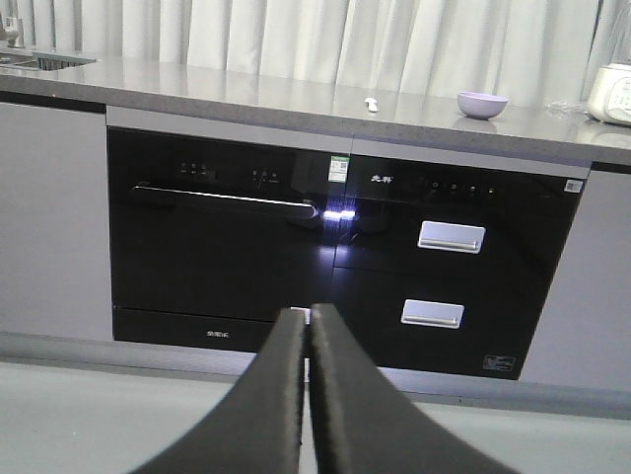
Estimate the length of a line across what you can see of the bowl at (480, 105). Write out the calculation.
Real span ≈ 11.1 cm
Opposite edges: (458, 102), (501, 109)
Apparent span = √((501 - 458)² + (109 - 102)²) = 44 px
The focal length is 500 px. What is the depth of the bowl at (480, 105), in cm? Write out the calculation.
Depth = focal length × real span / apparent span = 500 × 11.1 / 44 = 126.1 cm
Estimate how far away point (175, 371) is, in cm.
145.8
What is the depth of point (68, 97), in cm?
114.3
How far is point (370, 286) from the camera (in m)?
1.337
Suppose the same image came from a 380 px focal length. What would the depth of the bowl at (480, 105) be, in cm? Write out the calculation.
Depth = focal length × real span / apparent span = 380 × 11.1 / 44 = 95.9 cm
